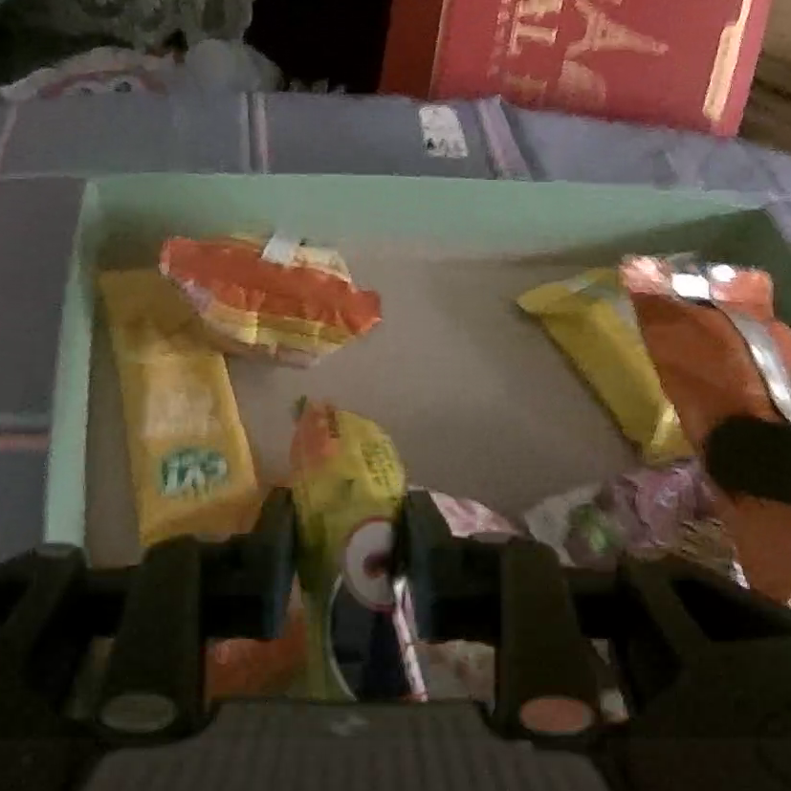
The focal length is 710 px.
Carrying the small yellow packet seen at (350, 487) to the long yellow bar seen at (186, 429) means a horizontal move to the left in the frame.
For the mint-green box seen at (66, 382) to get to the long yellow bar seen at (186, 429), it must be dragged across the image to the right.
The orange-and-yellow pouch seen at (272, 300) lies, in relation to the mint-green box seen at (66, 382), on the right side of it in the image.
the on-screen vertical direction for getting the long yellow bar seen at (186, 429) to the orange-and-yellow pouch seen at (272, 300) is up
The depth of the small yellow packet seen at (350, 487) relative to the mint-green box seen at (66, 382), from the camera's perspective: closer.
